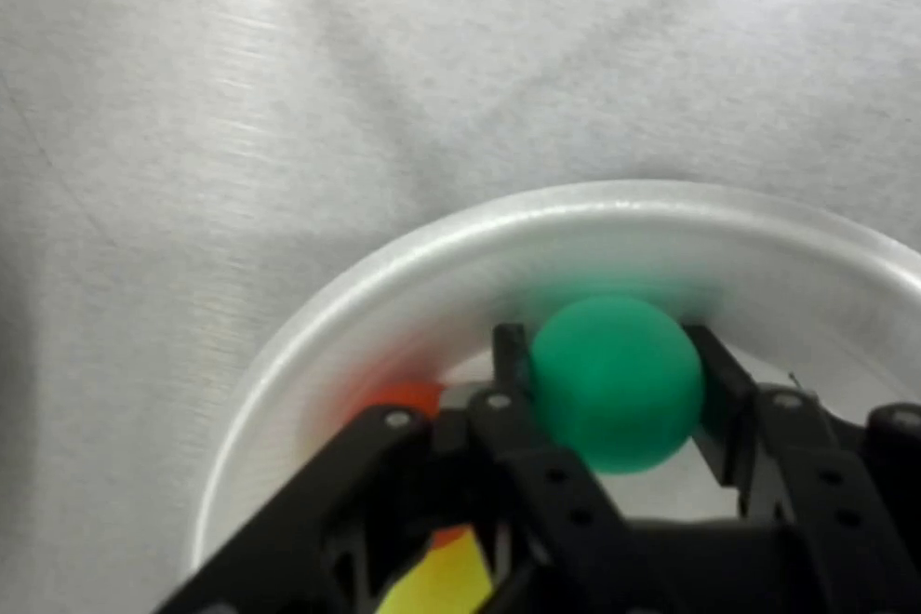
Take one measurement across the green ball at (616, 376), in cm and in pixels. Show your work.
Actual span ≈ 3.9 cm
Endpoints: (596, 296), (640, 471)
Apparent span = √((640 − 596)² + (471 − 296)²) = 180 px
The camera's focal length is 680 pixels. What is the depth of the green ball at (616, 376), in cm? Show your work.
Depth = focal length × actual span ÷ apparent span = 680 × 3.9 ÷ 180 = 14.7 cm
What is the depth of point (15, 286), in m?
0.191
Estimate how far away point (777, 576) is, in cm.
8.6
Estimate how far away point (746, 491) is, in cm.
12.8
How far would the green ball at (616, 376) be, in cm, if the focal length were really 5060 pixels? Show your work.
Depth = focal length × actual span ÷ apparent span = 5060 × 3.9 ÷ 180 = 109.6 cm
